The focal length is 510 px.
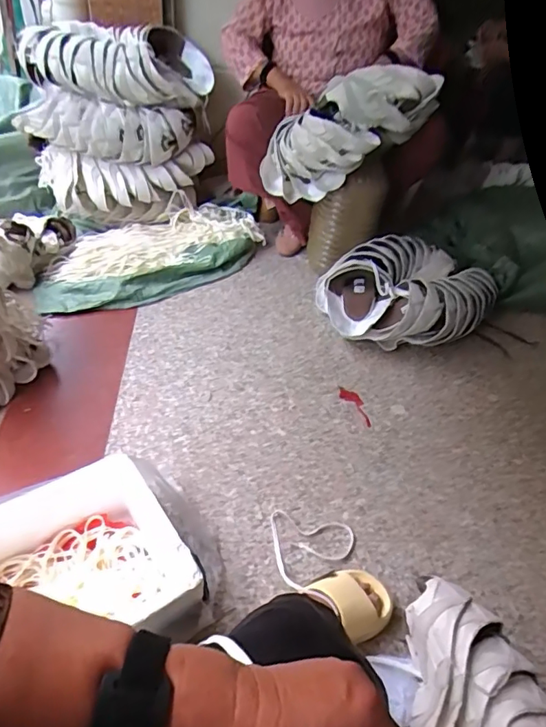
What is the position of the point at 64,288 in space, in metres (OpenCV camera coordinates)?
(-0.561, -0.203, 1.362)

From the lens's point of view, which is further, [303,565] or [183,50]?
[183,50]

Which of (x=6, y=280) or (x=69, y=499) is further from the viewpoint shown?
(x=6, y=280)

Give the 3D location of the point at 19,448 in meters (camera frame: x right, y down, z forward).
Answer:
(-0.502, 0.168, 1.002)

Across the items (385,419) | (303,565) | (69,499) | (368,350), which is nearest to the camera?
(69,499)

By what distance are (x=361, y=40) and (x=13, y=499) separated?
1355 millimetres

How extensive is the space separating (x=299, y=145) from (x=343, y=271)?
0.324m

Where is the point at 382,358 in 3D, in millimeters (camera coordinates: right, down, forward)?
(272, -13, 1255)

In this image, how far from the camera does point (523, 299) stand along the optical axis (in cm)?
141.2

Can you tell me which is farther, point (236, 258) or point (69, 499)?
point (236, 258)

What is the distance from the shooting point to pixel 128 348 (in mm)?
1197

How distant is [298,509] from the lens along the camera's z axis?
0.944 meters

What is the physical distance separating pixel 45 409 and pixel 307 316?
0.672 meters

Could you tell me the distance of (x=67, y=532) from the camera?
0.800m

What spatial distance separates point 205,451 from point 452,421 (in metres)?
0.554

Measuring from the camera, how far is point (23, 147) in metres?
1.522

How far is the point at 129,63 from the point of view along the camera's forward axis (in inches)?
46.76

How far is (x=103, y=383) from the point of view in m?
1.102

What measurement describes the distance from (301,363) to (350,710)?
3.182ft

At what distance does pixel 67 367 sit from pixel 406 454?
77.5 cm

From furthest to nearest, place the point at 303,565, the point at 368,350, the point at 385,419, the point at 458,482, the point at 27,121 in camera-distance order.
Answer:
the point at 27,121
the point at 368,350
the point at 385,419
the point at 458,482
the point at 303,565

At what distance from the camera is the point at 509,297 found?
1.405m

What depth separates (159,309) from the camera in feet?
4.354
